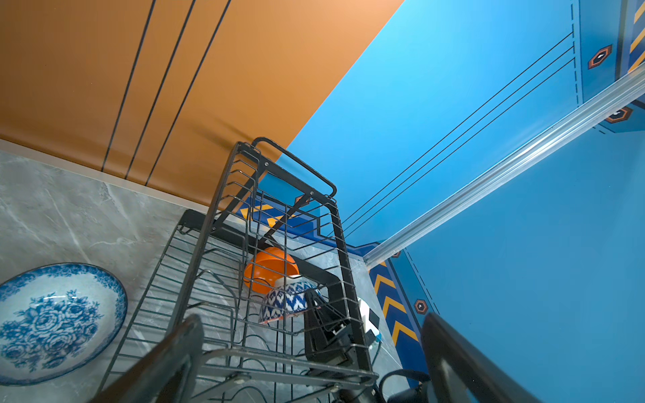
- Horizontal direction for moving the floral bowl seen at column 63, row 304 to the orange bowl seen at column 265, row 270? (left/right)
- Right
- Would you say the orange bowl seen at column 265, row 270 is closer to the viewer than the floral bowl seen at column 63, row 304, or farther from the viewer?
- Farther
